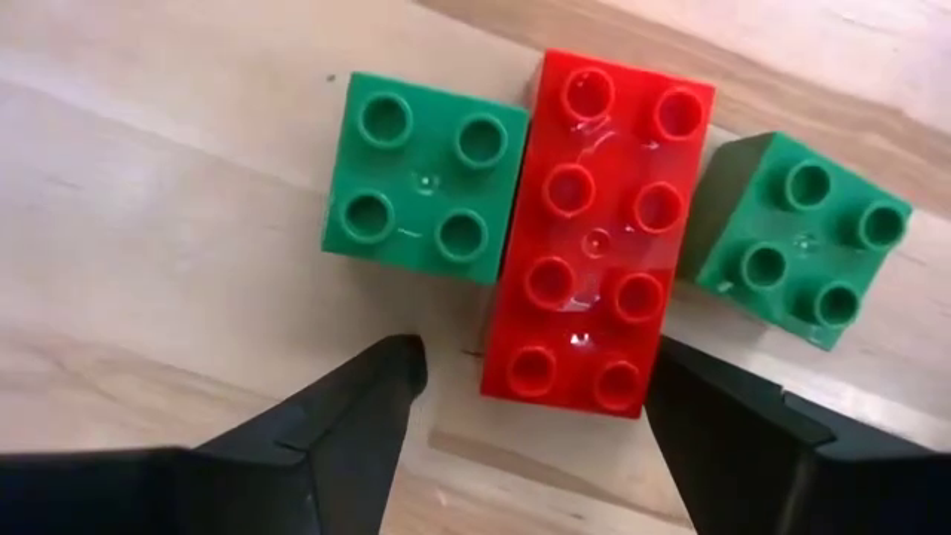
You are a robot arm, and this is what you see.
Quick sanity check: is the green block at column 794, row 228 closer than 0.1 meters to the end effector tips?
Yes.
